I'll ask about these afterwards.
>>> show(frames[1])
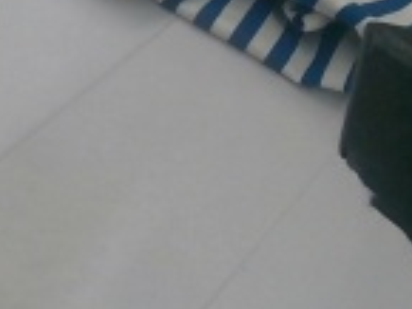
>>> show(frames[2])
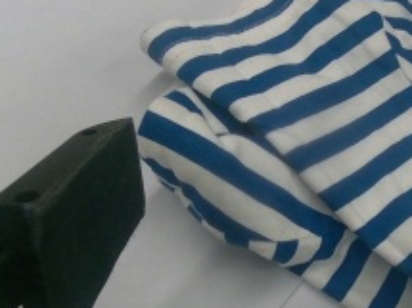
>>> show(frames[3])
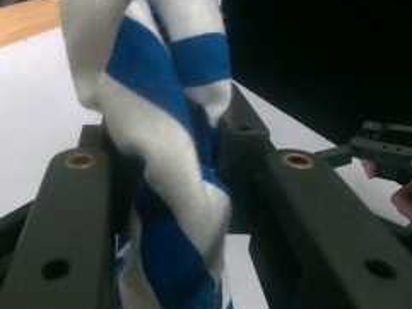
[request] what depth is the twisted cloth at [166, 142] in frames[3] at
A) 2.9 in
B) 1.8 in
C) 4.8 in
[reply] A
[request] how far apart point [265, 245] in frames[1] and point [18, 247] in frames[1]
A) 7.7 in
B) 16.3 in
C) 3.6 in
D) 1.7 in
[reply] C
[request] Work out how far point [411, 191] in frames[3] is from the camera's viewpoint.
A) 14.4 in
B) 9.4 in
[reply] A
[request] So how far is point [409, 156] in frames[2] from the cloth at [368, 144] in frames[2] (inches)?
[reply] 0.7 in
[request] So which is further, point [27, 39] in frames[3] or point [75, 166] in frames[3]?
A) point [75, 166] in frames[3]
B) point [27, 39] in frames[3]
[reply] B
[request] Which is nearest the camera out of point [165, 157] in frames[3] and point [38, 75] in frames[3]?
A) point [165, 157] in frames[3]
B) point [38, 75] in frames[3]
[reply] A
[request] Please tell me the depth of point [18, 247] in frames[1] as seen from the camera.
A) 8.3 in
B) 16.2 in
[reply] A
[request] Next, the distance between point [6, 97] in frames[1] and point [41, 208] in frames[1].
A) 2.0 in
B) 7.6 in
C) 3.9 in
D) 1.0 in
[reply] A
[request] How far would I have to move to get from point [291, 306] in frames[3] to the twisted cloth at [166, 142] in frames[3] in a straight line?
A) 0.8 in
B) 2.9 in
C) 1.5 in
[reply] C
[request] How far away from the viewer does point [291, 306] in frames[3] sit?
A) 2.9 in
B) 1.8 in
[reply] A
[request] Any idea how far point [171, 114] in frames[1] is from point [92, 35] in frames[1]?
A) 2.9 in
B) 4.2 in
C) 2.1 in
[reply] C
